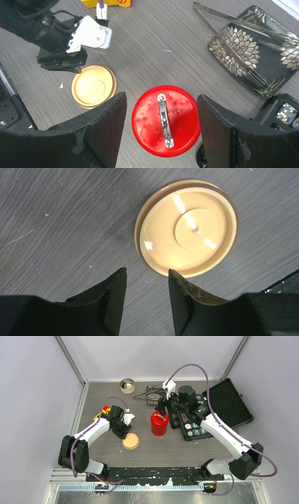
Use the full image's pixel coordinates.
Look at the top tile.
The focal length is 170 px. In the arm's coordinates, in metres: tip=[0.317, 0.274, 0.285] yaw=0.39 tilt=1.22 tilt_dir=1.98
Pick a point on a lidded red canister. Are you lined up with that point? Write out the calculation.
Lidded red canister: at (166, 120)
Going straight down, the gripper lands at: (164, 112)
Error right in the image ~ 0.003 m
Error up in the image ~ -0.012 m
Image right, in the arm's axes = (cos(yaw), sin(yaw)) = (cos(0.39), sin(0.39)) = (0.925, 0.380)
Image up, in the arm's axes = (-sin(yaw), cos(yaw)) = (-0.380, 0.925)
Move = error right * image right + error up * image up = 0.003 * (0.925, 0.380) + (-0.012) * (-0.380, 0.925) = (0.007, -0.010) m
Goal = tip + move = (0.317, 0.274) + (0.007, -0.010) = (0.324, 0.264) m
Length of the move = sqrt(0.007**2 + (-0.010)**2) = 0.012 m
Lined up (within 0.02 m)? 0.012 < 0.02, so yes
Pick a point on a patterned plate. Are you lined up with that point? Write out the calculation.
Patterned plate: at (274, 75)
Going straight down, the gripper lands at: (164, 112)
Error right in the image ~ 0.263 m
Error up in the image ~ 0.109 m
Image right, in the arm's axes = (cos(yaw), sin(yaw)) = (cos(0.39), sin(0.39)) = (0.925, 0.380)
Image up, in the arm's axes = (-sin(yaw), cos(yaw)) = (-0.380, 0.925)
Move = error right * image right + error up * image up = 0.263 * (0.925, 0.380) + 0.109 * (-0.380, 0.925) = (0.202, 0.201) m
Goal = tip + move = (0.317, 0.274) + (0.202, 0.201) = (0.519, 0.475) m
Length of the move = sqrt(0.202**2 + 0.201**2) = 0.285 m
Lined up (within 0.02 m)? 0.285 >= 0.02, so no
